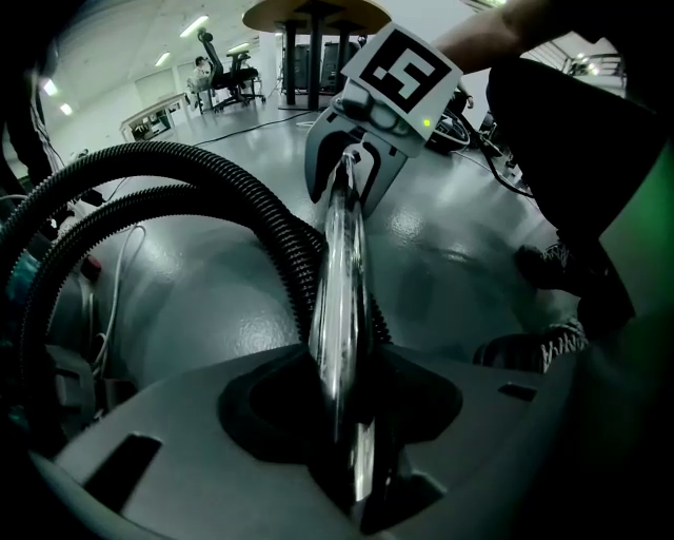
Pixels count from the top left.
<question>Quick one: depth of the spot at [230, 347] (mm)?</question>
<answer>139</answer>
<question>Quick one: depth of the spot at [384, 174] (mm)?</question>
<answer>157</answer>
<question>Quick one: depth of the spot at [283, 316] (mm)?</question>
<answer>163</answer>
